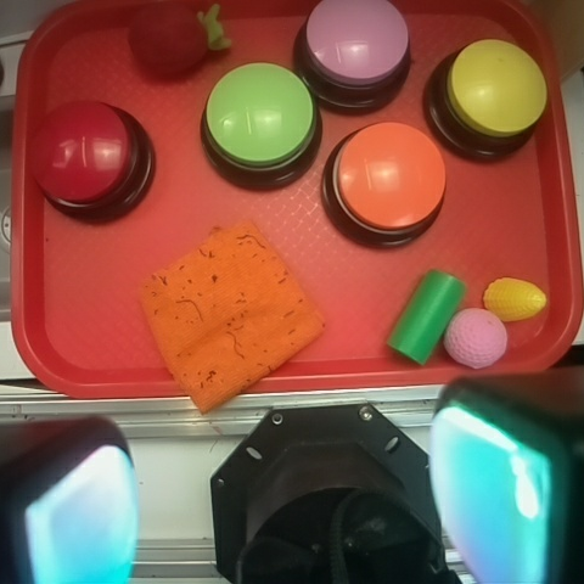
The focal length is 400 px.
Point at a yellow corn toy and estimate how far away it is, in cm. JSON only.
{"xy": [515, 298], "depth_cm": 26.6}
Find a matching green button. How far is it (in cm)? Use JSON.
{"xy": [260, 118], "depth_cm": 26.2}
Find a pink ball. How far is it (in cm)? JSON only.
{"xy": [477, 337], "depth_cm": 26.0}
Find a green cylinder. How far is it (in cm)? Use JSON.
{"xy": [427, 315], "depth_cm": 26.7}
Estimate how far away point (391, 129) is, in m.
0.265
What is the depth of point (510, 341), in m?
0.297
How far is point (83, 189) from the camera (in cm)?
26.3
